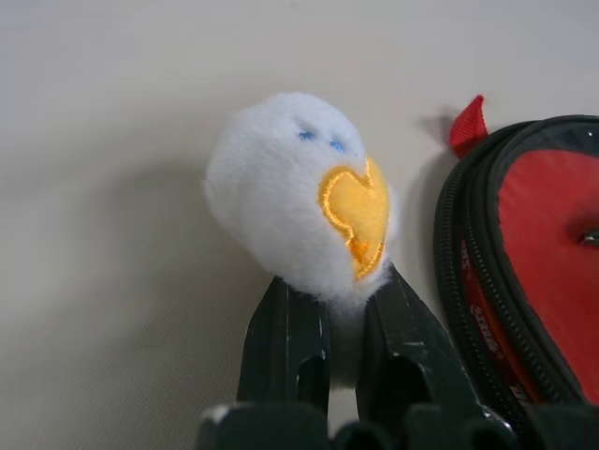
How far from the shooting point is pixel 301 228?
0.064 m

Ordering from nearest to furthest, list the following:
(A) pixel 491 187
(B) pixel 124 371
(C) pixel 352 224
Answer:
1. (C) pixel 352 224
2. (B) pixel 124 371
3. (A) pixel 491 187

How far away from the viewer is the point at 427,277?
0.136 metres

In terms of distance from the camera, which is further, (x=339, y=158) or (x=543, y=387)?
(x=543, y=387)

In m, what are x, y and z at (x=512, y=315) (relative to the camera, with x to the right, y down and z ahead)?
(0.066, 0.027, 0.113)

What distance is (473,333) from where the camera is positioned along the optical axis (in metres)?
0.121

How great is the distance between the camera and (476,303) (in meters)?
0.122

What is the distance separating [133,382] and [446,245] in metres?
0.112

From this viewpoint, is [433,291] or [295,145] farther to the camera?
[433,291]

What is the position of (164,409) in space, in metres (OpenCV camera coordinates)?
(-0.036, 0.049, 0.097)

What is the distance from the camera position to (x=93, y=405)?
95mm

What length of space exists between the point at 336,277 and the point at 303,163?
0.022 m

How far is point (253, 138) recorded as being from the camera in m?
0.073

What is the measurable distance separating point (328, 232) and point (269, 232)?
11 millimetres

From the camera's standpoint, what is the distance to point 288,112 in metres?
0.077

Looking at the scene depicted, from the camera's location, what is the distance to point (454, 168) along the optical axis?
0.514 feet

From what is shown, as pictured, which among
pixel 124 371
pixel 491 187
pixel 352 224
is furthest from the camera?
pixel 491 187

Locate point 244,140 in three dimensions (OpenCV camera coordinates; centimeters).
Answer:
(-1.1, -1.8, 7.4)

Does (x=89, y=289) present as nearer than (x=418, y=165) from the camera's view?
Yes

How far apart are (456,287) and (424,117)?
9.2cm

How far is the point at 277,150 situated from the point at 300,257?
0.021 meters

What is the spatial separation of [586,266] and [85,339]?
0.183m

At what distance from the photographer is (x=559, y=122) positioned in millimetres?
168
